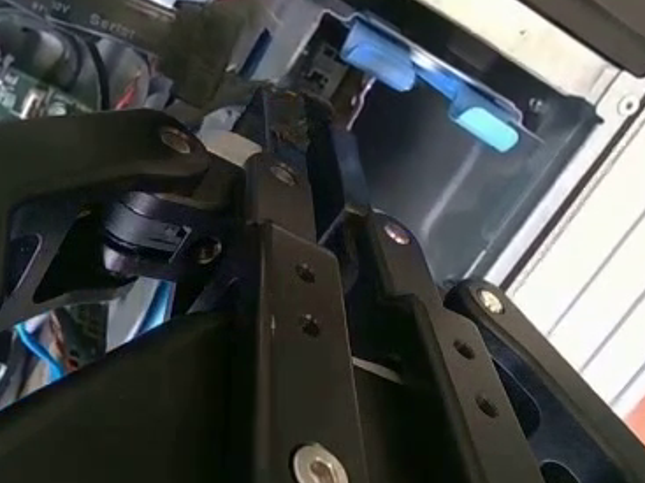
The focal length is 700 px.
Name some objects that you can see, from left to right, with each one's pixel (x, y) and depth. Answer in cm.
1. blue plastic latch: [364, 48], 14.7 cm
2. blue plastic latch: [471, 111], 15.7 cm

